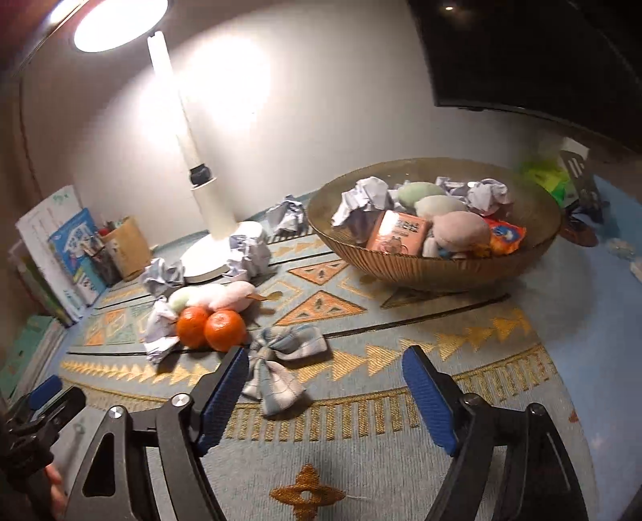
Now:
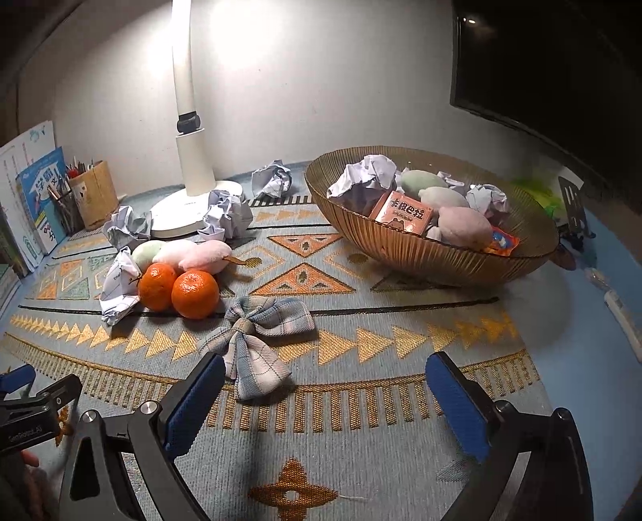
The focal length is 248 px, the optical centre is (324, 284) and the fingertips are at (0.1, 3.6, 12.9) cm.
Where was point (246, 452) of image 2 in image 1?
[269, 459]
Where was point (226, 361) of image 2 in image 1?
[252, 384]
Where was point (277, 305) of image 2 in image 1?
[293, 333]
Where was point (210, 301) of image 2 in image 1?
[238, 335]
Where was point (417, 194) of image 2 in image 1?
[413, 207]
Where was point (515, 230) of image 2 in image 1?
[523, 219]
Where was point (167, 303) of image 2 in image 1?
[202, 341]
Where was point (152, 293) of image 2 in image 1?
[188, 333]
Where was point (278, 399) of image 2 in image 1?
[297, 414]
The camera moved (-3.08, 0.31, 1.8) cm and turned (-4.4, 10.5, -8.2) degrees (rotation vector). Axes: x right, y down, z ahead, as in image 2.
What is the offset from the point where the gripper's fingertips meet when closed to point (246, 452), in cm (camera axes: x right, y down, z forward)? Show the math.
In image 1: (269, 459)
Lens distortion: too large to triangulate
Depth by eye ≈ 10.9 cm
Right of the camera ≈ -4.3 cm
Down from the camera ≈ 9.3 cm
Offset = (right, down, depth) − fingertips = (-4.3, 9.3, 10.9) − (0.1, 3.6, 12.9) = (-4.4, 5.7, -2.0) cm
Would the fingertips close on that exact spot? no
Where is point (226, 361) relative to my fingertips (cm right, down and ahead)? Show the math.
In image 1: (252, 384)
Lens distortion: small
Without the rotation = (252, 384) rotated by (4.4, -10.5, 8.2) degrees = (189, 354)
Shift in x = 189 − 226 = -37 px
Pixels from centre = 189 − 324 = -135 px
Depth = (focal length × move right − pixels from centre × move ahead) ÷ shift = (248 × (-3.08) − (-135) × 1.8) ÷ (-37) = (-763.84 − (-243)) ÷ (-37) = -520.84 ÷ (-37) = 14.1 cm
Right of the camera ≈ -6.1 cm
Down from the camera ≈ 4.8 cm
Offset = (right, down, depth) − fingertips = (-6.1, 4.8, 14.1) − (0.1, 3.6, 12.9) = (-6.2, 1.2, 1.2) cm
Would the fingertips close on that exact spot? no
